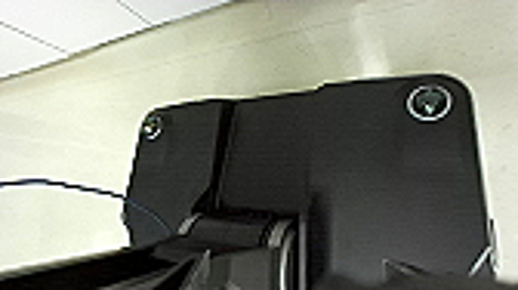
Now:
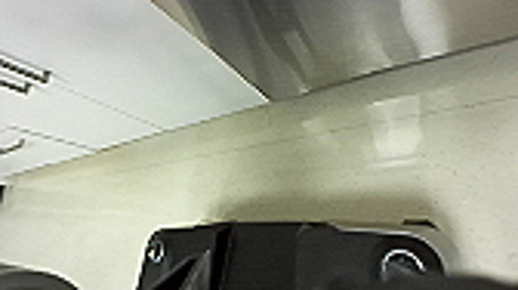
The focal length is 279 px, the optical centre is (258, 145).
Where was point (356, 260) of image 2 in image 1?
[376, 106]
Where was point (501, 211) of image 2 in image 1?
[503, 89]
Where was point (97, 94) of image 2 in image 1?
out of view
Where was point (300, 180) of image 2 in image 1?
[301, 74]
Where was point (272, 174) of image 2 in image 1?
[271, 69]
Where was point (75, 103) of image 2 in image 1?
out of view
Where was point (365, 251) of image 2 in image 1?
[389, 93]
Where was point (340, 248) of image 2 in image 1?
[360, 97]
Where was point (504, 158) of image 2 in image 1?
[514, 39]
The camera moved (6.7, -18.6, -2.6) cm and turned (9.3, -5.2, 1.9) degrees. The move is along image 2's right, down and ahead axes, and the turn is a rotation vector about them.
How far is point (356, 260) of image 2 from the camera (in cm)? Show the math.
In image 1: (376, 106)
Lens distortion: small
Corrected for the turn = (376, 106) rotated by (-9.3, 5.2, -1.9) degrees = (405, 146)
Disparity in y = 146 - 260 = -114 px
Pixels from centre = 146 - 145 = 1 px
Depth = (focal length × move down - pixels from centre × move ahead) / disparity = (279 × (-18.6) - 1 × (-2.6)) / (-114) = (-5189.4 - (-2.6)) / (-114) = -5186.8 / (-114) = 45.5 cm
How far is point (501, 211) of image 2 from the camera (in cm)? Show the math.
In image 1: (503, 89)
Lens distortion: small
Corrected for the turn = (503, 89) rotated by (-9.3, 5.2, -1.9) degrees = (544, 123)
Disparity in y = 123 - 211 = -88 px
Pixels from centre = 123 - 145 = -22 px
Depth = (focal length × move down - pixels from centre × move ahead) / disparity = (279 × (-18.6) - (-22) × (-2.6)) / (-88) = (-5189.4 - 57.2) / (-88) = -5246.6 / (-88) = 59.6 cm
